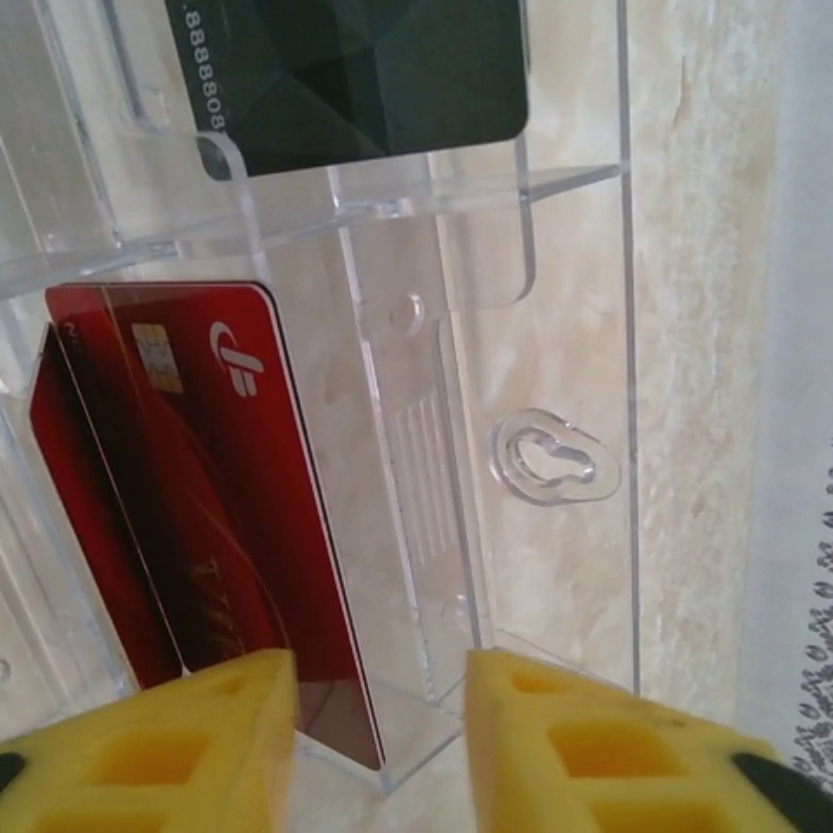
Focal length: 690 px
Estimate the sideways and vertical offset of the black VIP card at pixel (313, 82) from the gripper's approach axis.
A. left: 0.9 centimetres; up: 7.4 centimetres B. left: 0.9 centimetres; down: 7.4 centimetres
A
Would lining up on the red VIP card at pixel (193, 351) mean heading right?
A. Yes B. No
B
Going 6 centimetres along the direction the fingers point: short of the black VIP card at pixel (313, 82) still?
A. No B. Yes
A
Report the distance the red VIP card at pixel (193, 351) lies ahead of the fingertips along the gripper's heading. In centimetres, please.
2.2 centimetres
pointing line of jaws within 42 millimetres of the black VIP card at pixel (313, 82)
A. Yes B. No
B
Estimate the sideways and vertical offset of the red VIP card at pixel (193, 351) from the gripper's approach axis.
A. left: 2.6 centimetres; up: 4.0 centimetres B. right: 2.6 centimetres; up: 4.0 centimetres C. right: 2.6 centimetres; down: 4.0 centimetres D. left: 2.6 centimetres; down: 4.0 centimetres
A
